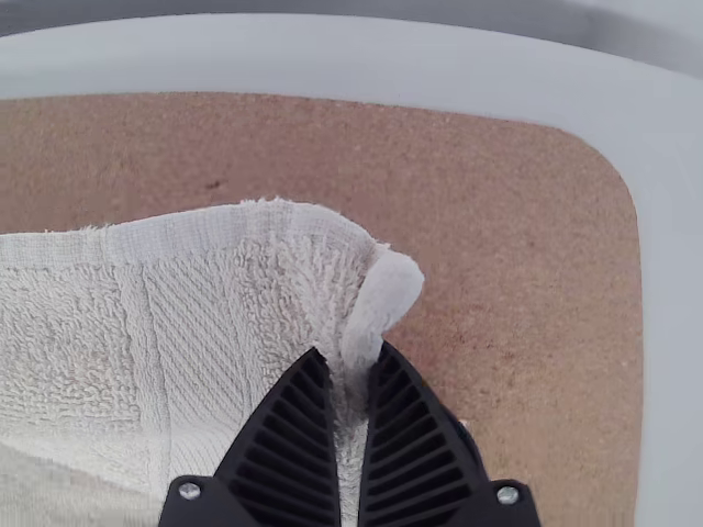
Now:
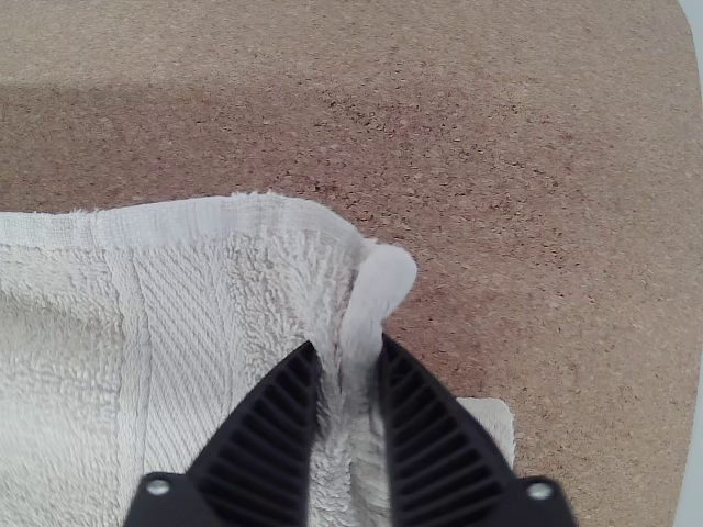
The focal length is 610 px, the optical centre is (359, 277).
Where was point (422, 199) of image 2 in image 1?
hidden
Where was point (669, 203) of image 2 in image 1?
[604, 396]
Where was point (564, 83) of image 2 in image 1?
[508, 305]
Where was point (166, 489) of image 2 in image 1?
on the gripper
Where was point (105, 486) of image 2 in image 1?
out of view
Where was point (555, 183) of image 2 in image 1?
[498, 401]
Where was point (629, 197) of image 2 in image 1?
[566, 399]
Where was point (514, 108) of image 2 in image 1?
[463, 338]
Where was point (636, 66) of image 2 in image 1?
[579, 269]
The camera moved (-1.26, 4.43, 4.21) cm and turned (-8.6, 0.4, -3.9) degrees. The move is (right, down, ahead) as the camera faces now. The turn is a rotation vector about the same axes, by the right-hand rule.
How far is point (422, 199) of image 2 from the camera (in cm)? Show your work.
In image 1: hidden, so can't triangulate
Depth by eye ≈ 16.9 cm
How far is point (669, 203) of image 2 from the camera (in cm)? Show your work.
In image 1: (604, 396)
Lens distortion: too large to triangulate
Depth by eye ≈ 17.4 cm
